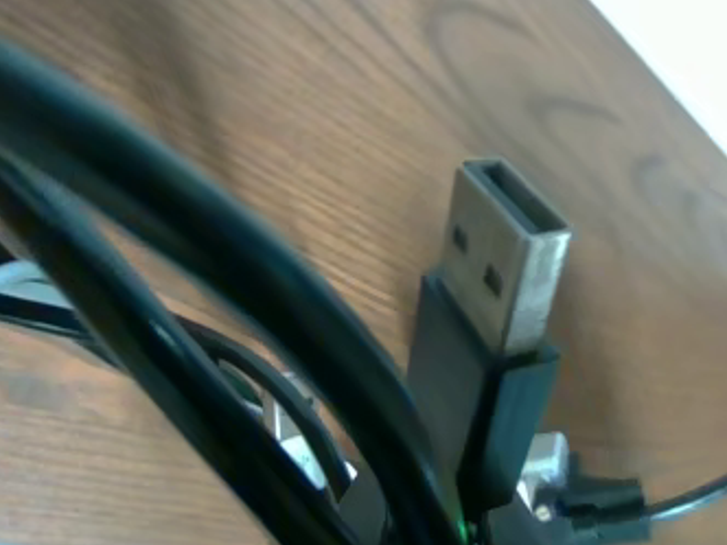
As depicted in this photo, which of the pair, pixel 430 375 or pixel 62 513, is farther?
pixel 62 513

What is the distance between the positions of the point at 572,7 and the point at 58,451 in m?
0.419

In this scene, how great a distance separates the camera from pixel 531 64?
456 mm

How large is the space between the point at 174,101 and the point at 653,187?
414mm

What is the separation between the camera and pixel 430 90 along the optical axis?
0.396m

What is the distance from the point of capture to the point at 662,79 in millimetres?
577

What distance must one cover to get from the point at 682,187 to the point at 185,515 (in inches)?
19.31

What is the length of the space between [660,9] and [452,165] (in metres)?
0.234

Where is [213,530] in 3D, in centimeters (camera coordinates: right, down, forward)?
(-6.4, 11.2, 31.9)

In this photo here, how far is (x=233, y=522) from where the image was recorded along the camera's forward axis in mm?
325

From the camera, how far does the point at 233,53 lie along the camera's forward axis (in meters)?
0.317

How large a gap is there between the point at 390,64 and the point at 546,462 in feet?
0.721

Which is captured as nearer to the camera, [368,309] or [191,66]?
[191,66]

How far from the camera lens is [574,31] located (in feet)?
1.598

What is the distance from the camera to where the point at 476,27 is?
41.9 cm

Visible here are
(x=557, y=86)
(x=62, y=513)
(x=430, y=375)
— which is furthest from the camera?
(x=557, y=86)

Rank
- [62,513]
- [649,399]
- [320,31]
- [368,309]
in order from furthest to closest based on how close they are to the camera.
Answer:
[649,399] → [368,309] → [320,31] → [62,513]

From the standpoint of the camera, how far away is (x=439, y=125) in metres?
0.401

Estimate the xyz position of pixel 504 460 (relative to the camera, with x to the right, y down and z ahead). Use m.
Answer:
(0.019, 0.024, 0.092)

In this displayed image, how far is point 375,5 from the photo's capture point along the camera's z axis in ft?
1.207

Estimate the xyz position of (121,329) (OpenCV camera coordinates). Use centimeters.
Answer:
(-2.3, 0.5, 7.2)

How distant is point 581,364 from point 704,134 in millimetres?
281

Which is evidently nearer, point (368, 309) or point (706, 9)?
point (368, 309)
